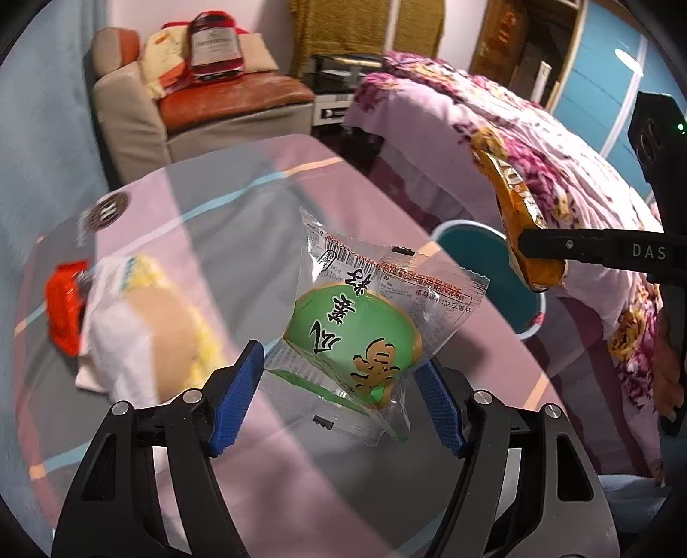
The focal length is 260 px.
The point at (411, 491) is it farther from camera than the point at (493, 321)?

No.

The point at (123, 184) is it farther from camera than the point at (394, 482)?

Yes.

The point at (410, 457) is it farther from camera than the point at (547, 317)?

No.

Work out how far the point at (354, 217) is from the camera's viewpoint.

0.310 meters.

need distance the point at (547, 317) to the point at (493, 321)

0.351 meters.

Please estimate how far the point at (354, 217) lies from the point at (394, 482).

0.279 meters.

